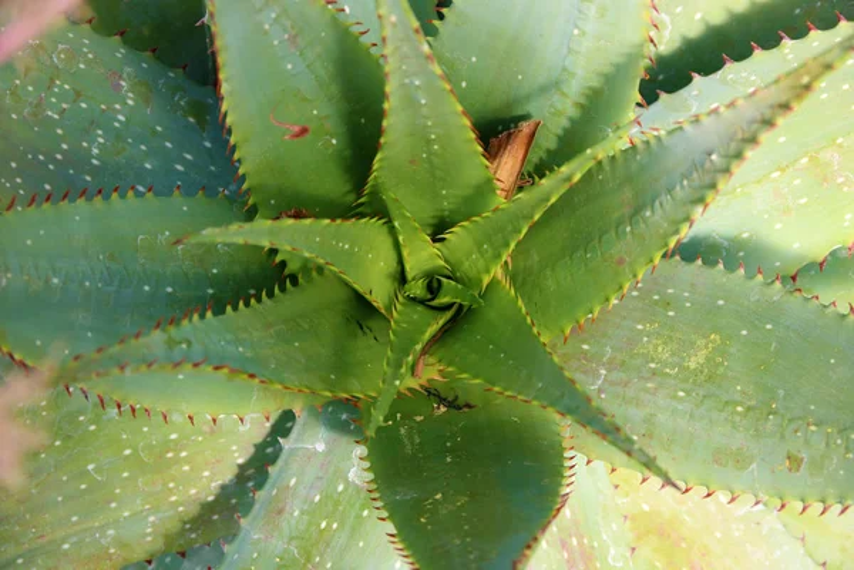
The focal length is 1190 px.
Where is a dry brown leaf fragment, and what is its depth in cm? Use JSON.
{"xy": [511, 156], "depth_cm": 65.0}
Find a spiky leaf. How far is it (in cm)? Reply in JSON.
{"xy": [268, 342], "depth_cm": 59.2}
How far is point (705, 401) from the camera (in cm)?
65.2
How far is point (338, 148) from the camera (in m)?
0.64
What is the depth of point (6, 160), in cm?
73.2
